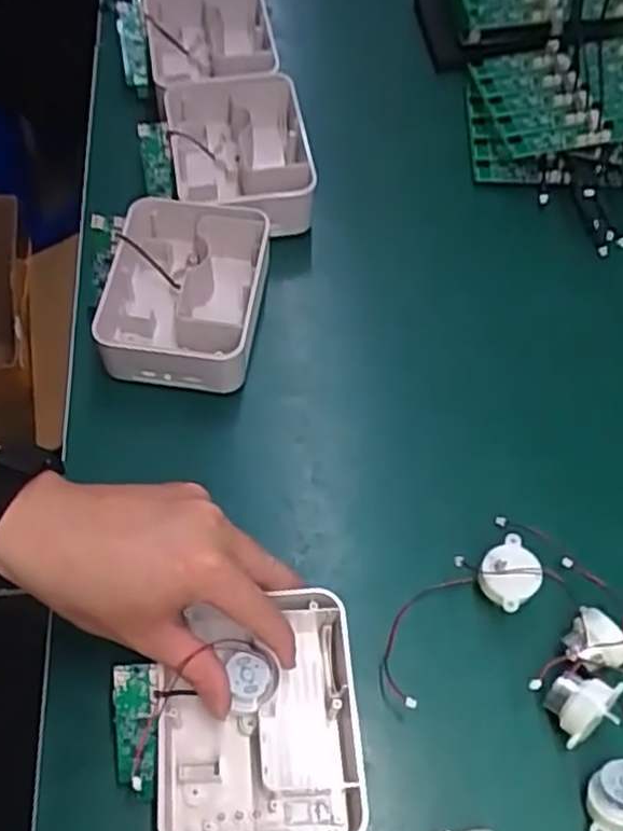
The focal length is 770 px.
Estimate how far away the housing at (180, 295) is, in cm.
52.7
